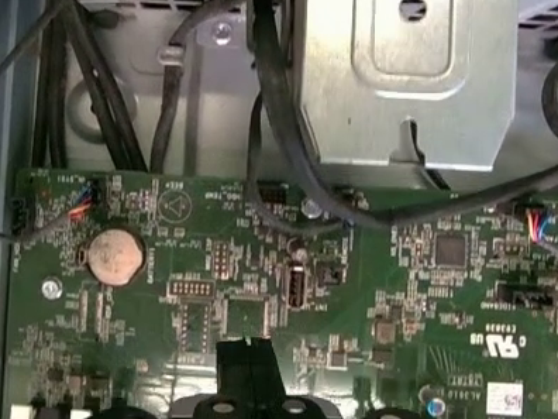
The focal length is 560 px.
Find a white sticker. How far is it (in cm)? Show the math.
Location: (503, 395)
Edge pixels: (486, 399), (522, 399)
Apparent span = 522 - 486 = 36 px
Physical span ≈ 1.3 cm
Depth = focal length * physical span / apparent span = 560 * 1.3 / 36 = 20.2 cm
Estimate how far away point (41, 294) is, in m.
0.207
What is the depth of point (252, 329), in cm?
20.5
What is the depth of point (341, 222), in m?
0.205
